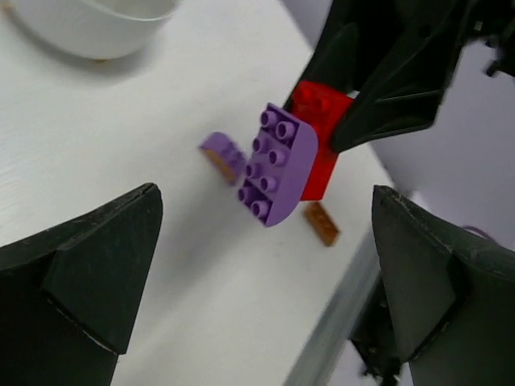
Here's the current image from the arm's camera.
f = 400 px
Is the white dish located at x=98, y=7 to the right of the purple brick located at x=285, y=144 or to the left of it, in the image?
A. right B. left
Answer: B
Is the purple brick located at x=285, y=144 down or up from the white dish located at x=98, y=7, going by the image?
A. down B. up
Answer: A
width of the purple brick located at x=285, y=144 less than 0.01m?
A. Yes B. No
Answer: B
